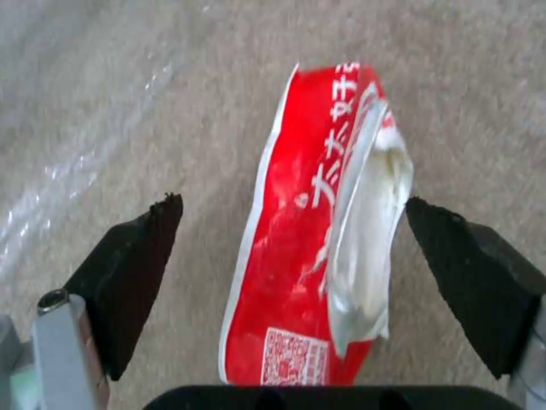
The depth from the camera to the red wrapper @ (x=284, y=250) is fifteen centimetres.
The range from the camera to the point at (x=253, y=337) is fourteen centimetres.
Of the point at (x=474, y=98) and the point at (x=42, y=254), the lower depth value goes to the point at (x=474, y=98).
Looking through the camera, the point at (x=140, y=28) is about twenty-seven centimetres away.
